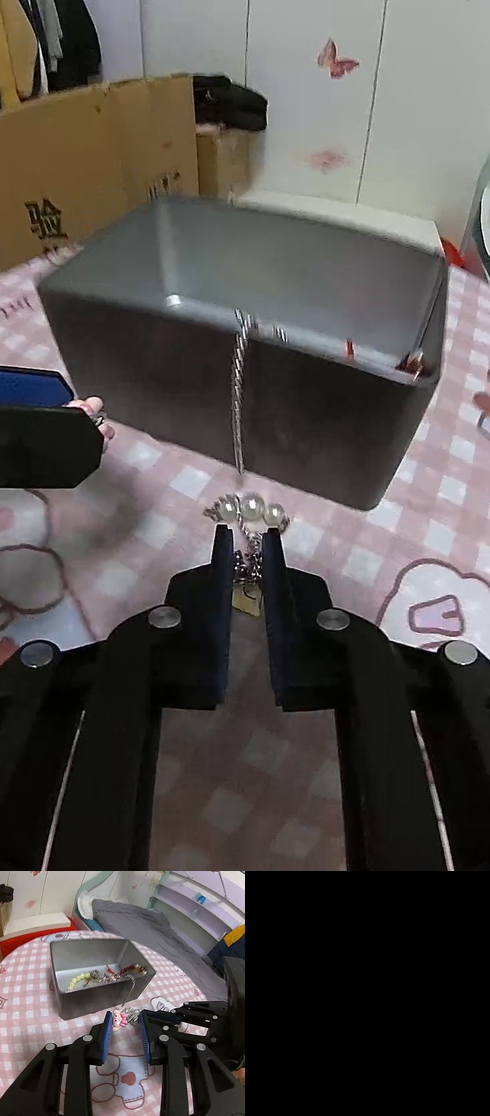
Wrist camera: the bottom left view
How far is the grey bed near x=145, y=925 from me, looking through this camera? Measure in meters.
1.060m

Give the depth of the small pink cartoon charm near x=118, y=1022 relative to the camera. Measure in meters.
0.127m

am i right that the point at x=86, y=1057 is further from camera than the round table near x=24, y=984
No

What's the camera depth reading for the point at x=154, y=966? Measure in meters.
0.322m

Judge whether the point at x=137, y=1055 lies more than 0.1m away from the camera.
Yes

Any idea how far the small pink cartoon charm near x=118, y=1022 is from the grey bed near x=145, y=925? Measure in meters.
1.173m

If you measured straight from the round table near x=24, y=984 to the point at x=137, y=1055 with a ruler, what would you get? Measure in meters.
0.209m

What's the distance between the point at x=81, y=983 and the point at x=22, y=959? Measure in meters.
0.138m

